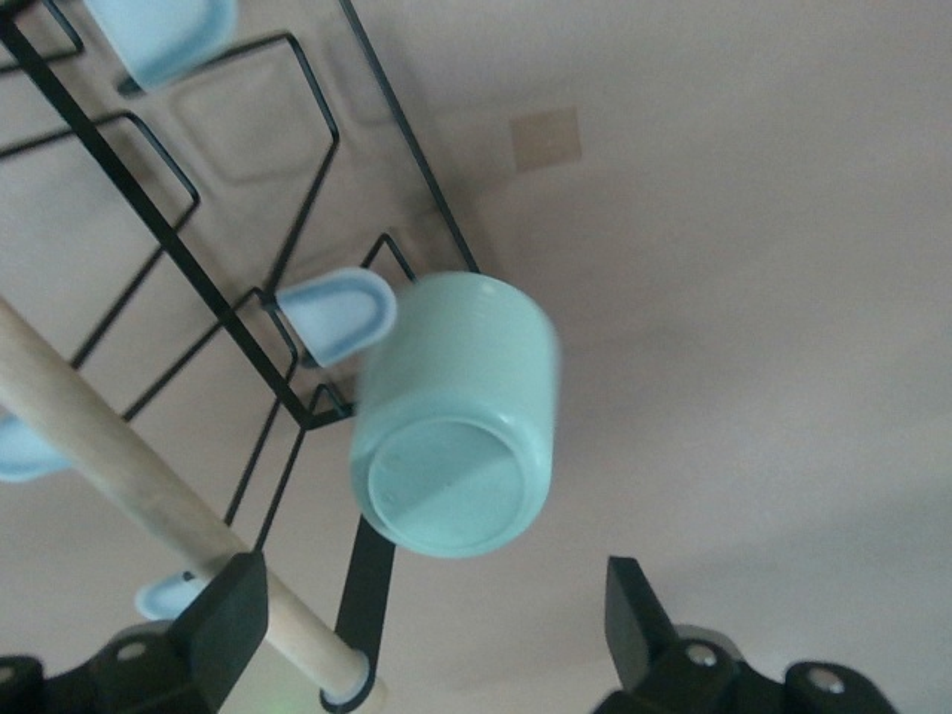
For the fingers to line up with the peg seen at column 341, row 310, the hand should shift 2.2 cm to the left.
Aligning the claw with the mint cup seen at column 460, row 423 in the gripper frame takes 0.5 cm to the right and 3.9 cm up.
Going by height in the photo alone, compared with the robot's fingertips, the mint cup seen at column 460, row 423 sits higher.
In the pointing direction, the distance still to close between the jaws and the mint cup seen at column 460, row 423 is 1.3 cm.
